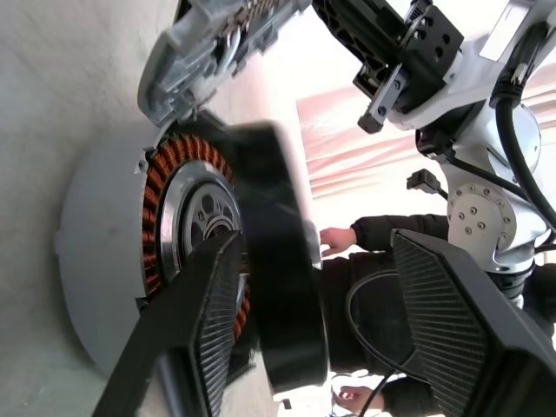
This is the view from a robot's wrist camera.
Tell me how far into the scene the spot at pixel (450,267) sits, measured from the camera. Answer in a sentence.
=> The spot at pixel (450,267) appears at a camera distance of 72 mm.
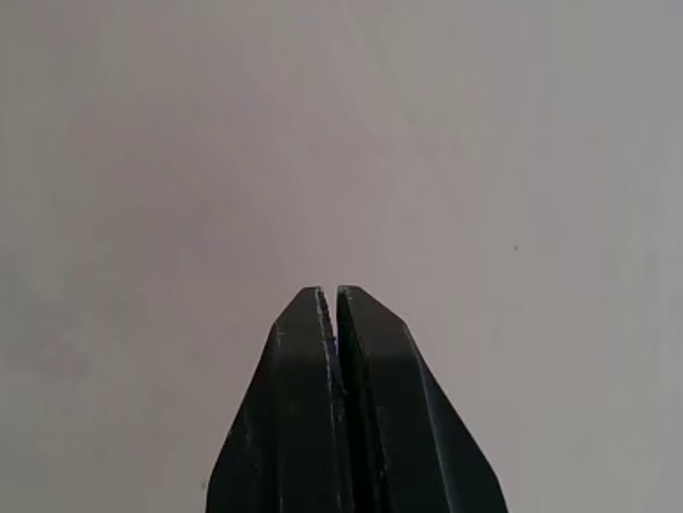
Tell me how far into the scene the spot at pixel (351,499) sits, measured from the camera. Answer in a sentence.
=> The spot at pixel (351,499) appears at a camera distance of 68 mm.
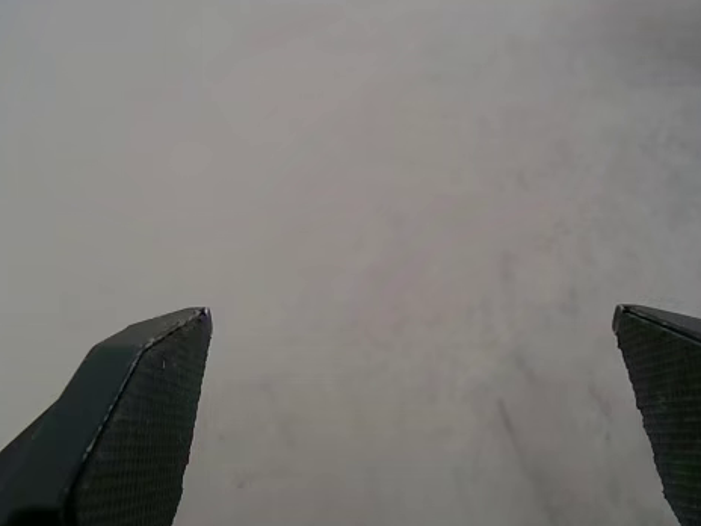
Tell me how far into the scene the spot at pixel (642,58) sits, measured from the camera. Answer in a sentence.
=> The spot at pixel (642,58) appears at a camera distance of 227 mm.
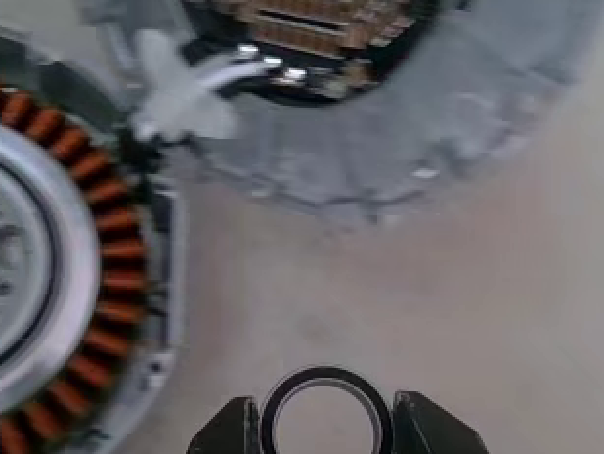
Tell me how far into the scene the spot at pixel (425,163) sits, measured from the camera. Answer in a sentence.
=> The spot at pixel (425,163) appears at a camera distance of 135 mm.
